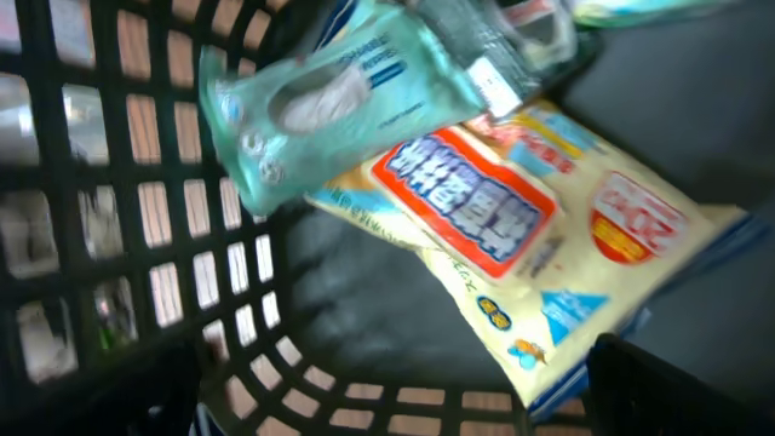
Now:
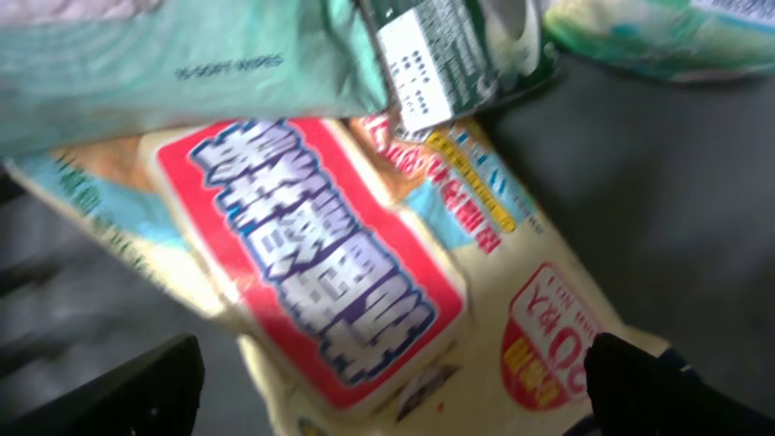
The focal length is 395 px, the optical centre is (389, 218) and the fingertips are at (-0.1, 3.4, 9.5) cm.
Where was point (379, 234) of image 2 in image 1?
[497, 178]
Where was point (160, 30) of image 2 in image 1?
[370, 109]
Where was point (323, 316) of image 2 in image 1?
[476, 227]
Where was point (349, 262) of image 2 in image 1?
[483, 196]
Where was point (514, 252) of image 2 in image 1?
[585, 169]
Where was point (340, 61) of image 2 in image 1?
[450, 93]
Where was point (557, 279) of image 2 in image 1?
[624, 179]
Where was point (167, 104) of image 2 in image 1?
[376, 143]
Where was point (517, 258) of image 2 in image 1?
[589, 172]
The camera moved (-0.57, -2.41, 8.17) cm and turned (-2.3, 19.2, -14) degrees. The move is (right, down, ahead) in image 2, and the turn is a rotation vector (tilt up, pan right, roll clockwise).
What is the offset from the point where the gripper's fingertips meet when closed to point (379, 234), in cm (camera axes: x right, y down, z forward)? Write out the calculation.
Match in image 1: (497, 178)
Lens distortion: small
Corrected for the turn = (497, 178) rotated by (2.3, -19.2, 14) degrees = (372, 174)
Parallax in y = 174 - 234 = -60 px
Pixels from centre = 174 - 218 = -44 px
Depth = (focal length × move down - pixels from centre × move ahead) / parallax = (395 × (-2.41) - (-44) × 8.17) / (-60) = (-951.95 - (-359.48)) / (-60) = -592.47 / (-60) = 9.9 cm
Right of the camera = (x - centre x) × depth / focal length = (379 - 389) × 9.9 / 395 = -0.3 cm
Down from the camera = (y - centre y) × depth / focal length = (234 - 218) × 9.9 / 395 = 0.4 cm
Offset = (right, down, depth) - fingertips = (-0.3, 0.4, 9.9) - (-0.1, 3.4, 9.5) = (-0.2, -3.0, 0.4) cm
Between the fingers? no
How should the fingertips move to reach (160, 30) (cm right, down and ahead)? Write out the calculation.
Match in image 1: (370, 109)
Lens distortion: small
Corrected for the turn = (370, 109) rotated by (2.3, -19.2, 14) degrees = (262, 66)
Parallax in x = 262 - 160 = 102 px
Pixels from centre = 262 - 389 = -127 px
Depth = (focal length × move right - pixels from centre × move ahead) / parallax = (395 × (-0.57) - (-127) × 8.17) / 102 = (-225.15 - (-1037.59)) / 102 = 812.44 / 102 = 8.0 cm
Right of the camera = (x - centre x) × depth / focal length = (160 - 389) × 8.0 / 395 = -4.6 cm
Down from the camera = (y - centre y) × depth / focal length = (30 - 218) × 8.0 / 395 = -3.8 cm
Offset = (right, down, depth) - fingertips = (-4.6, -3.8, 8.0) - (-0.1, 3.4, 9.5) = (-4.5, -7.2, -1.5) cm
Between the fingers? no
